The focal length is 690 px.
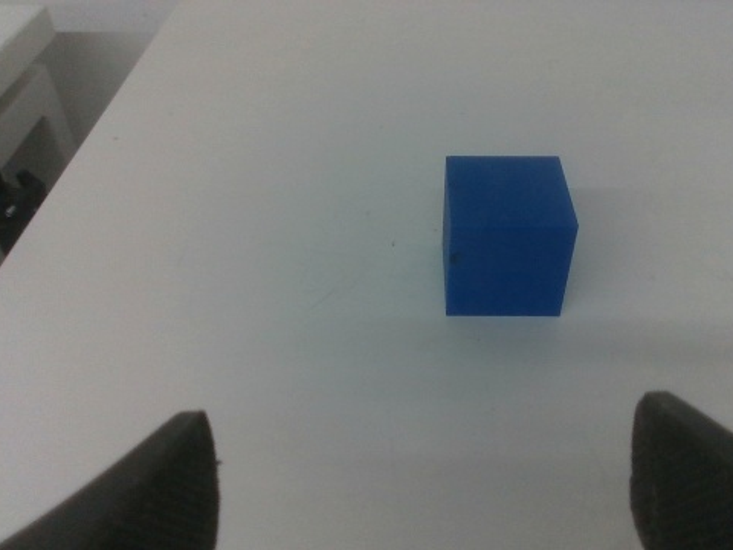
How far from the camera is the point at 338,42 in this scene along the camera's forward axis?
503mm

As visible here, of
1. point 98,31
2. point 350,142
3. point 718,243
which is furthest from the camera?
point 98,31

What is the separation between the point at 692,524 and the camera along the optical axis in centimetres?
9.4

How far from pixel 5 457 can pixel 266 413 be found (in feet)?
0.296

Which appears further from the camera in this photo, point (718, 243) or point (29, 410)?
point (718, 243)

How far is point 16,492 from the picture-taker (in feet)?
0.791

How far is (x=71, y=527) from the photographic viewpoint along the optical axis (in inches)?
3.22

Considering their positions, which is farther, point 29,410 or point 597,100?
point 597,100

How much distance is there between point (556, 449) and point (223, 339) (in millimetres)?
139

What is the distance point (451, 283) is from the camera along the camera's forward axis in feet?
0.904

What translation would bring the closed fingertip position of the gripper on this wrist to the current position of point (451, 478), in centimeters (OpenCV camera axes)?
(1.7, 4.0, 11.4)

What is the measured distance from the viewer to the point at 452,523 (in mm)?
220

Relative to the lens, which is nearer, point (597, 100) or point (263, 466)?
point (263, 466)

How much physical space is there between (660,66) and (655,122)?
0.257 feet

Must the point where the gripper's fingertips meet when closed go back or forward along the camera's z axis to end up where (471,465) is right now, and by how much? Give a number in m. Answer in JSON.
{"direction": "forward", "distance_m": 0.117}

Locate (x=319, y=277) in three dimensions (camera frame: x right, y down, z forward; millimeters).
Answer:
(-21, 1, 313)

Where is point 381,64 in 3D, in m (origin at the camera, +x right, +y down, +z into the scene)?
(0.010, -0.143, 0.471)

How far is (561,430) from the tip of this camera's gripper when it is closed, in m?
0.141

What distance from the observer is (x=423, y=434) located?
9.69 inches

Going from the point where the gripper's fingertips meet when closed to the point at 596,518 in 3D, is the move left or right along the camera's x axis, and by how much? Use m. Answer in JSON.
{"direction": "right", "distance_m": 0.062}

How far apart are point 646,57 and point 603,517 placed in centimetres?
35.0

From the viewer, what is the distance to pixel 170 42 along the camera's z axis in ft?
1.694

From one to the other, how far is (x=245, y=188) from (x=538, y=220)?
17.3 centimetres

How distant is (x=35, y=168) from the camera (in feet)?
1.978

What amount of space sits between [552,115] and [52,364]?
29.6 centimetres

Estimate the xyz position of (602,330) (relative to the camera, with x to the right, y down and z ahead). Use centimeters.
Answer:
(9.7, 2.3, 27.8)

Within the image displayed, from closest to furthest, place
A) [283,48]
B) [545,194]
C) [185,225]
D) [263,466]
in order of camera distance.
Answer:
[263,466] < [545,194] < [185,225] < [283,48]
